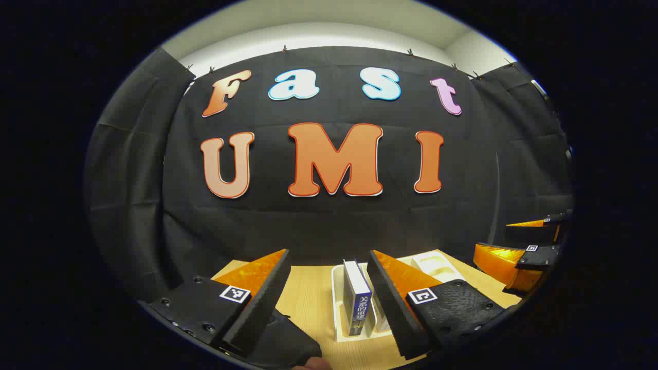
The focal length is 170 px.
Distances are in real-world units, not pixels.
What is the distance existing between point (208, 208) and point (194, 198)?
0.398 ft

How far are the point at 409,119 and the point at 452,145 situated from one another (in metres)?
0.277

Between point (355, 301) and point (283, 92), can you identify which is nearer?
point (355, 301)

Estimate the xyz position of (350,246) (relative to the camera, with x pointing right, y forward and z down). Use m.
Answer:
(0.100, 0.690, 0.300)

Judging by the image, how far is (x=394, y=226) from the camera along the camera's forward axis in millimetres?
674

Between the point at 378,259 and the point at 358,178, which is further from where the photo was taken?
the point at 358,178

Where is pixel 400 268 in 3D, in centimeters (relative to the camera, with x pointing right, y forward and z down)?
(5.5, 10.2, 6.9)

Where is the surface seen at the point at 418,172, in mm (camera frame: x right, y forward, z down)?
(394, 636, -75)

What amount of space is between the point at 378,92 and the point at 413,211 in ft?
2.074

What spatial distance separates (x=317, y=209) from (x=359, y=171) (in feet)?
0.793

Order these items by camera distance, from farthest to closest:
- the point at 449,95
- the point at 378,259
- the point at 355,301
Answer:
the point at 449,95, the point at 355,301, the point at 378,259

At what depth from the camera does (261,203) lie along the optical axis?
65.9cm

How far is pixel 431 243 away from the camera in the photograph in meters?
0.678

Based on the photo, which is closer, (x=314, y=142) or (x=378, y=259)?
(x=378, y=259)

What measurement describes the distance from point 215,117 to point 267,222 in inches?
26.03

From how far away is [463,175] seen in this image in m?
0.636

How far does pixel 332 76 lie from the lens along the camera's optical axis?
23.81 inches

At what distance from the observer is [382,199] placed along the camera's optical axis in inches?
25.87

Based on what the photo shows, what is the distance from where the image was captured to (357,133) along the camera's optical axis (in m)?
0.620

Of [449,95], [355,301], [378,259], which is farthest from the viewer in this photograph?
[449,95]

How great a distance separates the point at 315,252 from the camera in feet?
2.282

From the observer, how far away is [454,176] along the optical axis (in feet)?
2.091

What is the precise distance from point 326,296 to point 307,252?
0.263 m
